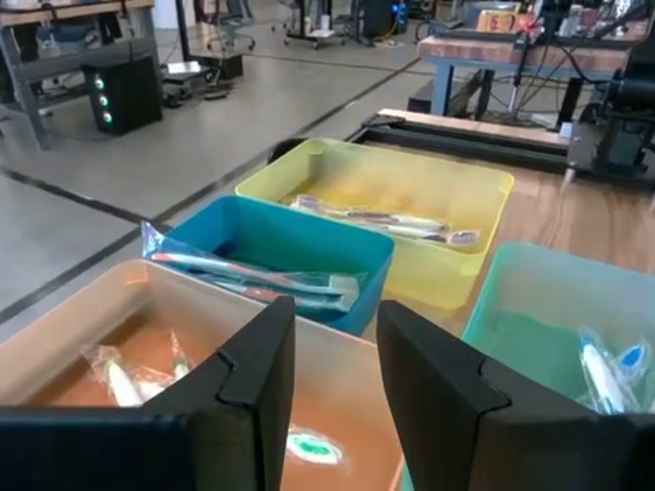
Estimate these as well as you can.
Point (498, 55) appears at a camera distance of 1.53 meters.
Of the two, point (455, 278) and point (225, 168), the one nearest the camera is point (455, 278).
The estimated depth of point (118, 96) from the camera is 3.28 meters.
